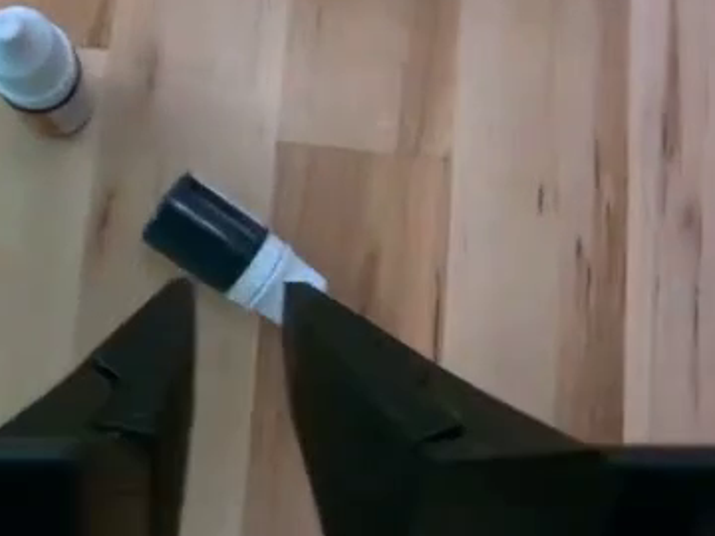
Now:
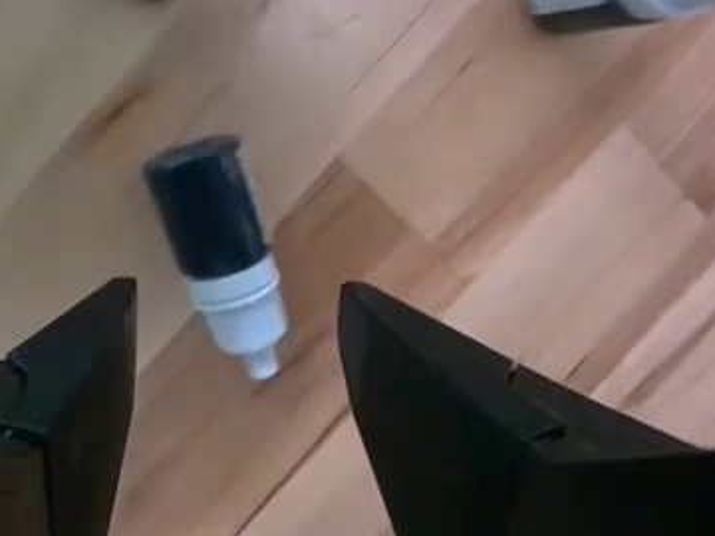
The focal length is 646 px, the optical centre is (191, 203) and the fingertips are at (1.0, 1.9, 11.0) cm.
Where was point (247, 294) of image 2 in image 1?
[270, 271]
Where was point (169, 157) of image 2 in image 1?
[152, 218]
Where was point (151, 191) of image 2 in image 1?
[154, 247]
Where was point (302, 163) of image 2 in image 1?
[256, 161]
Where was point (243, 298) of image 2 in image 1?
[269, 276]
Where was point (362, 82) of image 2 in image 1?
[256, 80]
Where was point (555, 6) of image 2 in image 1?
out of view
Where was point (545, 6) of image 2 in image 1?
out of view
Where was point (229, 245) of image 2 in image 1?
[228, 256]
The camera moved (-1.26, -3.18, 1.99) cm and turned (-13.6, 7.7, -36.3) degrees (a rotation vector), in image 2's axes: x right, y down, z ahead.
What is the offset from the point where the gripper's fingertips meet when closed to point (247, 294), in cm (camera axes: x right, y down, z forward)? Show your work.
In image 1: (270, 271)
Lens distortion: small
Without the rotation = (270, 271) rotated by (13.6, -7.7, 36.3) degrees = (180, 134)
Disparity in y = 134 − 294 = -160 px
Pixels from centre = 134 − 203 = -69 px
Depth = (focal length × move down − pixels from centre × move ahead) / disparity = (646 × (-3.18) − (-69) × 1.99) / (-160) = (-2054.28 − (-137.31)) / (-160) = -1916.97 / (-160) = 12.0 cm
Right of the camera = (x − centre x) × depth / focal length = (247 − 191) × 12.0 / 646 = 1.0 cm
Down from the camera = (y − centre y) × depth / focal length = (294 − 203) × 12.0 / 646 = 1.7 cm
Offset = (right, down, depth) − fingertips = (1.0, 1.7, 12.0) − (1.0, 1.9, 11.0) = (0.0, -0.2, 1.0) cm
Would closing now pinch that exact spot? maybe
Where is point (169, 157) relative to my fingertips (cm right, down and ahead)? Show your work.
In image 1: (152, 218)
Lens distortion: small
Without the rotation = (152, 218) rotated by (13.6, -7.7, 36.3) degrees = (114, 17)
Disparity in y = 17 − 157 = -140 px
Pixels from centre = 17 − 203 = -186 px
Depth = (focal length × move down − pixels from centre × move ahead) / disparity = (646 × (-3.18) − (-186) × 1.99) / (-140) = (-2054.28 − (-370.14)) / (-140) = -1684.14 / (-140) = 12.0 cm
Right of the camera = (x − centre x) × depth / focal length = (169 − 191) × 12.0 / 646 = -0.4 cm
Down from the camera = (y − centre y) × depth / focal length = (157 − 203) × 12.0 / 646 = -0.9 cm
Offset = (right, down, depth) − fingertips = (-0.4, -0.9, 12.0) − (1.0, 1.9, 11.0) = (-1.4, -2.8, 1.0) cm
Would closing now pinch that exact spot? no
